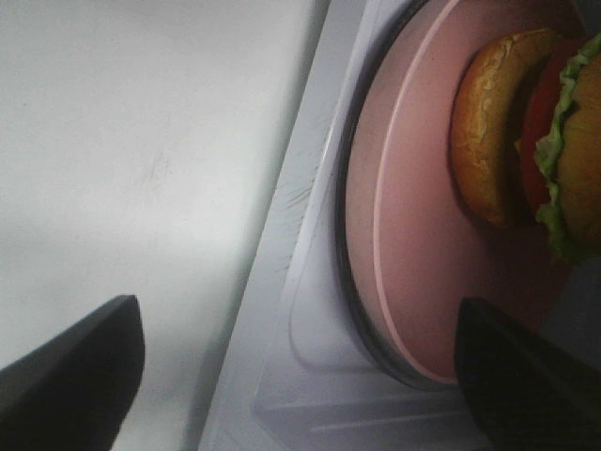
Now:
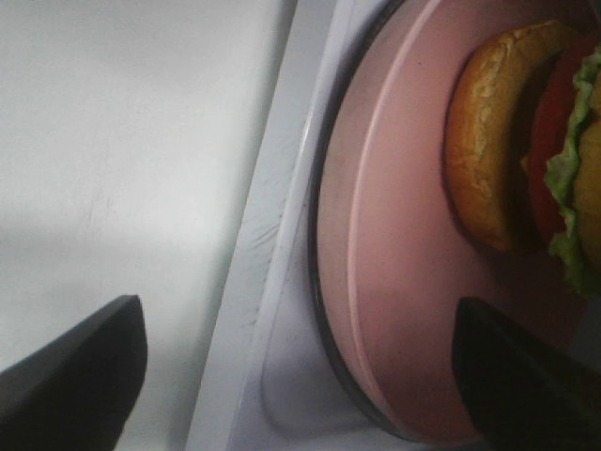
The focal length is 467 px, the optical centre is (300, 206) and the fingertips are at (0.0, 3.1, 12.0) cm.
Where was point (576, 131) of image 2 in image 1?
[561, 118]
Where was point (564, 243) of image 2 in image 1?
[549, 211]
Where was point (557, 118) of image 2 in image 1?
[545, 107]
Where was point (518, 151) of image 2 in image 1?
[513, 136]
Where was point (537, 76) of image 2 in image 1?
[531, 73]
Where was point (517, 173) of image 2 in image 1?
[512, 155]
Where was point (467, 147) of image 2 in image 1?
[470, 132]
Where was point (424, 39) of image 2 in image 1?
[438, 37]
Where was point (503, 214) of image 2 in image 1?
[498, 192]
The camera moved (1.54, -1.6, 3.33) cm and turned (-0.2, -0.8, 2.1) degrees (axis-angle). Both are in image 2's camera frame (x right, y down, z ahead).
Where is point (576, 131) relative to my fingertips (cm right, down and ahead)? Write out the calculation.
Same point in image 1: (561, 118)
Lens distortion: small
Without the rotation = (561, 118) rotated by (0.2, 0.8, -2.1) degrees = (566, 106)
Parallax in y = 106 - 131 = -25 px
Pixels from centre = 106 - 206 = -100 px
Depth = (focal length * move down - pixels from centre * move ahead) / parallax = (467 * (-1.6) - (-100) * 3.33) / (-25) = (-747.2 - (-333)) / (-25) = -414.2 / (-25) = 16.6 cm
Right of the camera: about 9.6 cm
Down from the camera: about -2.7 cm
From the fingertips = (right, down, depth) - fingertips = (9.6, -2.7, 16.6) - (0.0, 3.1, 12.0) = (9.6, -5.8, 4.6) cm
Between the fingers? no
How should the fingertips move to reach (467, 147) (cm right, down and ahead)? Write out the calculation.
Same point in image 1: (470, 132)
Lens distortion: small
Without the rotation = (470, 132) rotated by (0.2, 0.8, -2.1) degrees = (475, 124)
Parallax in y = 124 - 147 = -23 px
Pixels from centre = 124 - 206 = -82 px
Depth = (focal length * move down - pixels from centre * move ahead) / parallax = (467 * (-1.6) - (-82) * 3.33) / (-23) = (-747.2 - (-273.06)) / (-23) = -474.14 / (-23) = 20.6 cm
Right of the camera = (x - centre x) * depth / focal length = (467 - 300) * 20.6 / 467 = 7.4 cm
Down from the camera = (y - centre y) * depth / focal length = (147 - 206) * 20.6 / 467 = -2.6 cm
From the fingertips = (right, down, depth) - fingertips = (7.4, -2.6, 20.6) - (0.0, 3.1, 12.0) = (7.4, -5.7, 8.6) cm
Between the fingers? no
